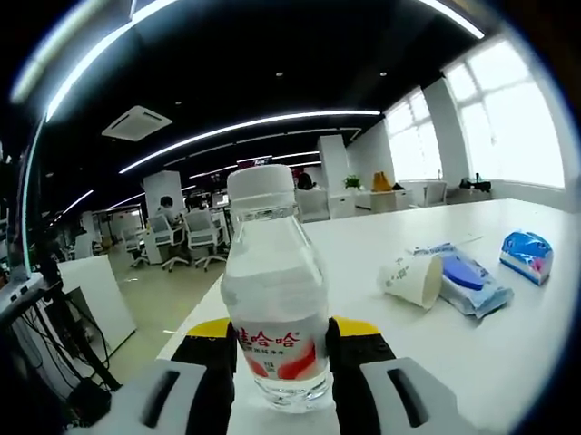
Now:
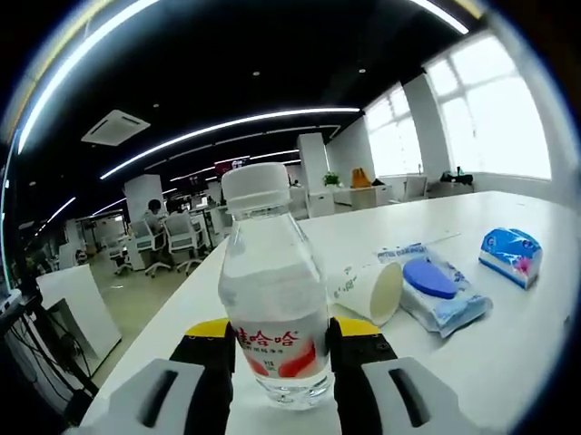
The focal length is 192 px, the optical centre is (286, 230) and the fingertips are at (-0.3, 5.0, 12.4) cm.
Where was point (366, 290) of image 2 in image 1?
[419, 277]
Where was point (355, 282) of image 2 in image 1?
[408, 270]
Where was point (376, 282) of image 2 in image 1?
[427, 270]
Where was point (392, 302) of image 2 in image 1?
[435, 290]
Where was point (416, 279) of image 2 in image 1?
[451, 272]
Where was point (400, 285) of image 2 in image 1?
[441, 277]
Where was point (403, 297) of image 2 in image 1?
[442, 287]
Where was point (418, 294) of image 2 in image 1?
[455, 284]
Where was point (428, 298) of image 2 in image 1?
[462, 288]
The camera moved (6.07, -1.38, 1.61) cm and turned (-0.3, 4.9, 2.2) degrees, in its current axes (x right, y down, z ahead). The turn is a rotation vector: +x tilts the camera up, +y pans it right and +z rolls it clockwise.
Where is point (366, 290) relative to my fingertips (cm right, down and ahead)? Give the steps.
In image 1: (419, 277)
Lens distortion: too large to triangulate
Depth by eye ≈ 18.3 cm
Right of the camera ≈ 8.4 cm
Down from the camera ≈ 6.3 cm
From the fingertips = (right, down, depth) - fingertips = (8.4, 6.3, 18.3) - (-0.3, 5.0, 12.4) = (8.7, 1.3, 5.9) cm
Would the fingertips close on that exact spot? no
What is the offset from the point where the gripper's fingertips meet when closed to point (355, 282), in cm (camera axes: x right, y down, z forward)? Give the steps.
In image 1: (408, 270)
Lens distortion: too large to triangulate
Depth by eye ≈ 20.2 cm
Right of the camera ≈ 7.7 cm
Down from the camera ≈ 5.9 cm
From the fingertips = (right, down, depth) - fingertips = (7.7, 5.9, 20.2) - (-0.3, 5.0, 12.4) = (8.0, 0.9, 7.8) cm
Would the fingertips close on that exact spot? no
